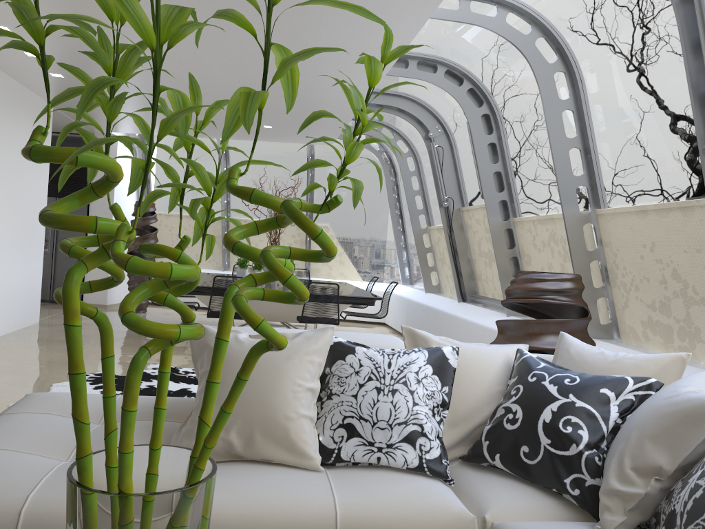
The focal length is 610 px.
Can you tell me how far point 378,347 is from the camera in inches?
112

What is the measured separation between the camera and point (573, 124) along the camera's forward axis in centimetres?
487

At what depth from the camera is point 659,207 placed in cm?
395

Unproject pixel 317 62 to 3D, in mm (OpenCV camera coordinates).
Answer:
(-311, -1774, 5361)

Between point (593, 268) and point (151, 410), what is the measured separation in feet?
11.9

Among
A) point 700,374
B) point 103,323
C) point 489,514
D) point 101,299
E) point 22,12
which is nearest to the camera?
point 22,12

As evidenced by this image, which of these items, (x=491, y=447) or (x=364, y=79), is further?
(x=364, y=79)

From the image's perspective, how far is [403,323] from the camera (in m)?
9.53

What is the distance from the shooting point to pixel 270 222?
95cm

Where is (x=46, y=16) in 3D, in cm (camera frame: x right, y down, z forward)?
(-33, -27, 67)

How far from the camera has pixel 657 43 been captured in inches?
148

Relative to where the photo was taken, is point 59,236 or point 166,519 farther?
point 59,236

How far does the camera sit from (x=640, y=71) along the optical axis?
397cm

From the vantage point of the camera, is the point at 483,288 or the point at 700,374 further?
the point at 483,288

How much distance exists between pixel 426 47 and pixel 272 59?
1.48 meters

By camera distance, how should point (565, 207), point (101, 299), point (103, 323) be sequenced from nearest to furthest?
1. point (103, 323)
2. point (565, 207)
3. point (101, 299)

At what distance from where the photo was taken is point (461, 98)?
242 inches

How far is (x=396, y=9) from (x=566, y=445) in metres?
3.09

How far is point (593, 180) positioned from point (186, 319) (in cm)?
439

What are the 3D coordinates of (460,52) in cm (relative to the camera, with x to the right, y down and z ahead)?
(102, -200, 574)

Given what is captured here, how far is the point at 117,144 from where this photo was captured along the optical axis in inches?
403

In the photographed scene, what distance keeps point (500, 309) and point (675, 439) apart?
5127 millimetres

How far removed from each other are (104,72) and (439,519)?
5848 millimetres
